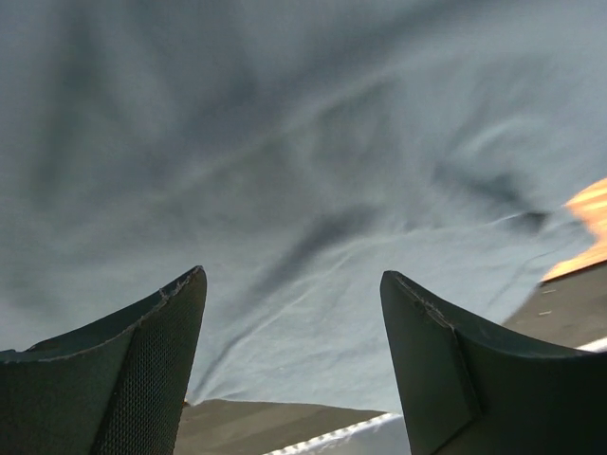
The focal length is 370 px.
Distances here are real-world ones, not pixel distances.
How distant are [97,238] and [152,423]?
88 mm

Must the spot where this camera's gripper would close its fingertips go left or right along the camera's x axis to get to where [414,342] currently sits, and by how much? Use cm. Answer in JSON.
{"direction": "right", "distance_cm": 3.5}

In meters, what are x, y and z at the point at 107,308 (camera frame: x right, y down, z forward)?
(-0.094, 0.038, 0.177)

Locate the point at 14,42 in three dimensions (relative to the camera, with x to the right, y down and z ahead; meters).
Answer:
(-0.083, -0.054, 0.105)

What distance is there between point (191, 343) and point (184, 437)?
183mm

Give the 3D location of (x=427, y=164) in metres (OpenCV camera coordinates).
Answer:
(0.056, -0.030, 0.169)

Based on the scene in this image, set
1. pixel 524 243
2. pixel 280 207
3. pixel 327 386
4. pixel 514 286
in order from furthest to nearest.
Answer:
pixel 327 386 > pixel 514 286 > pixel 524 243 > pixel 280 207

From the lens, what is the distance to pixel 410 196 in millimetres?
178

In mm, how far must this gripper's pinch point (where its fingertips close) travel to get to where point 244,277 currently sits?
45

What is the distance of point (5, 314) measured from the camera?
6.50 inches

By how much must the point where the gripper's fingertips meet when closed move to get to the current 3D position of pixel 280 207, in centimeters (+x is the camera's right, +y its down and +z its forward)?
(-0.7, -2.8, 1.5)

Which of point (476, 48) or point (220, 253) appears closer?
point (476, 48)

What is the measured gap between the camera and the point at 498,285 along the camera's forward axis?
9.63 inches

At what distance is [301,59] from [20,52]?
3.32 inches

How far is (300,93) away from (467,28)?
0.07 metres

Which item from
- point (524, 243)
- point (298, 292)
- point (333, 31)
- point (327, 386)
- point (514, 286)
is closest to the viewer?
point (333, 31)

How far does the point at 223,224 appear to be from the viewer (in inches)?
6.41

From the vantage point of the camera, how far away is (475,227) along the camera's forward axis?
0.20 m

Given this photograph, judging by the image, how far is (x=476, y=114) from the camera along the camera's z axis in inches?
6.22

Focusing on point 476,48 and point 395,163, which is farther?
point 395,163

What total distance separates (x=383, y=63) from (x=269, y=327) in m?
0.15

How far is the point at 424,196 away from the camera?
0.18m

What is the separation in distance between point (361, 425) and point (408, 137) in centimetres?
26.2

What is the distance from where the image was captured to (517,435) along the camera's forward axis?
63 mm

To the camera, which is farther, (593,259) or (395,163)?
(593,259)

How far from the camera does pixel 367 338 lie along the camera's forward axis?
0.24 meters

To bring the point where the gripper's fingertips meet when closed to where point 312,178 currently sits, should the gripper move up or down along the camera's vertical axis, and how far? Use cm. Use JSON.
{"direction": "up", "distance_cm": 4.0}
